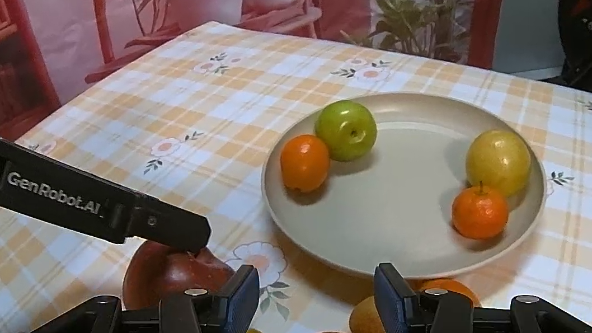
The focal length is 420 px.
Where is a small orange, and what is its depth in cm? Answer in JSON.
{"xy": [302, 156], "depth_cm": 28.7}
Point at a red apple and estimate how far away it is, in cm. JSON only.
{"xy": [156, 272], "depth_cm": 19.0}
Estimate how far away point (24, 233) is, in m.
0.30
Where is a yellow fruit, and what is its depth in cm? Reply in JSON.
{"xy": [498, 156], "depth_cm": 25.3}
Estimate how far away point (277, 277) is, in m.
0.25
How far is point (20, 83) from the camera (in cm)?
59.5
